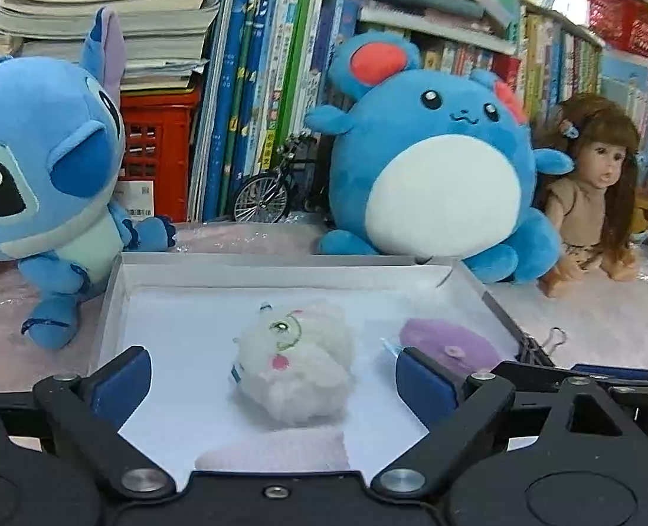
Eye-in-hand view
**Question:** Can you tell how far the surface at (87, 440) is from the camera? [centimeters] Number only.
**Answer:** 6.5

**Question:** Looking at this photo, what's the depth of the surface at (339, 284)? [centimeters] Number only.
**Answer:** 37.1

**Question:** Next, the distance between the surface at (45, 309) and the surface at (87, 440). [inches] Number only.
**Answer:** 9.0

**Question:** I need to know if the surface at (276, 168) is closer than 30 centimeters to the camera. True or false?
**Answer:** false

